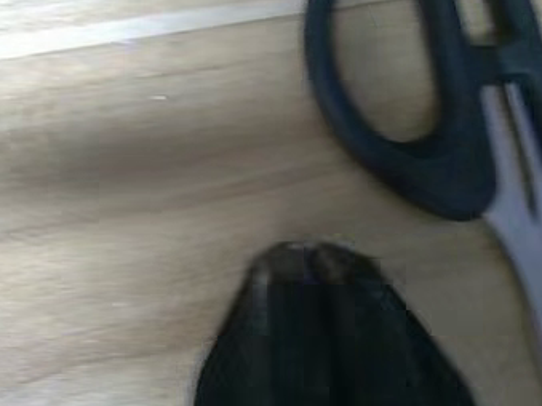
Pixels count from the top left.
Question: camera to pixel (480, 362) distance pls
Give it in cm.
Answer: 11.2 centimetres

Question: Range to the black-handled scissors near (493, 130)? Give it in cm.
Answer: 11.4 centimetres

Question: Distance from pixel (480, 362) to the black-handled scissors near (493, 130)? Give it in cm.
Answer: 4.2 centimetres

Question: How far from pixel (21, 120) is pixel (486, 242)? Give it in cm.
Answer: 8.6 centimetres

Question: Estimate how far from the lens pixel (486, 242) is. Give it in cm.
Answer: 11.5 centimetres

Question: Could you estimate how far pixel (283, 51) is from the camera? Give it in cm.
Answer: 11.4 centimetres

